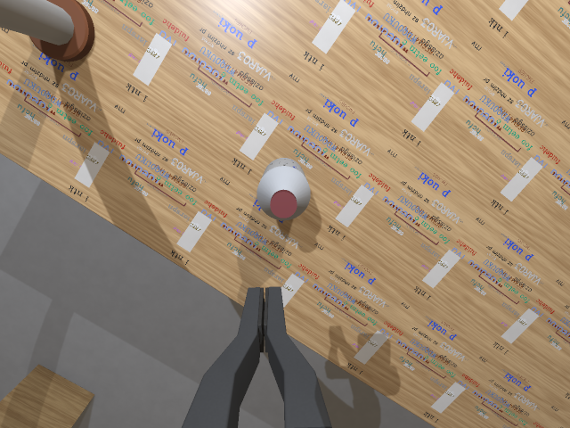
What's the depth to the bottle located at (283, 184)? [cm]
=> 40.2 cm.
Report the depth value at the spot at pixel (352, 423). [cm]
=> 164.5 cm.
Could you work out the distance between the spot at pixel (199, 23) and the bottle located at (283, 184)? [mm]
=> 297 mm.
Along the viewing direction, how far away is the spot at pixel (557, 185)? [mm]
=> 569 mm.
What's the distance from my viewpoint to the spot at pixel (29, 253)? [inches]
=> 56.1 in.
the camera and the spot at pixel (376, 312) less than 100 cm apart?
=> Yes.
